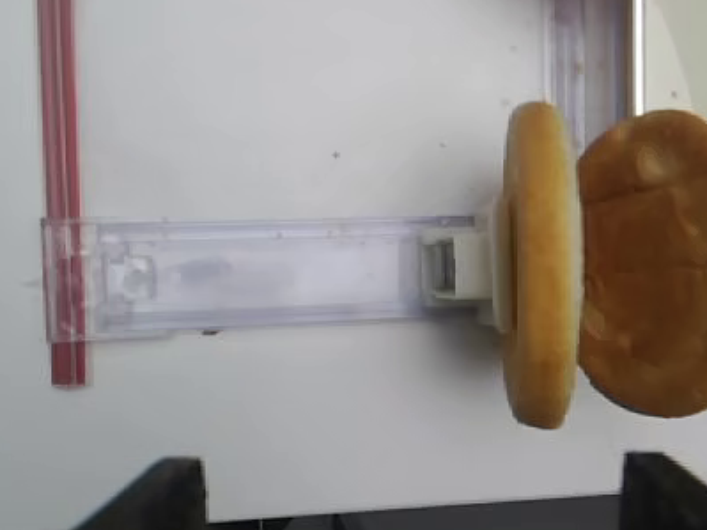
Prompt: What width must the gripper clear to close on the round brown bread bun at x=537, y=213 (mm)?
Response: The round brown bread bun at x=537, y=213: about 18 mm.

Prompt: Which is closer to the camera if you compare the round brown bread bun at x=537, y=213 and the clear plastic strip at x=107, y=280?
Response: The round brown bread bun is in front.

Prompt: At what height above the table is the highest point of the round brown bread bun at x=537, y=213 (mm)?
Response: Its top is 100 mm up.

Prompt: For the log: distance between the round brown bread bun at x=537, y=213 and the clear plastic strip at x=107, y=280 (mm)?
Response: 148 mm or so.

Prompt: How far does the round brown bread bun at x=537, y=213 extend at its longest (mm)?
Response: I make the round brown bread bun at x=537, y=213 about 85 mm.

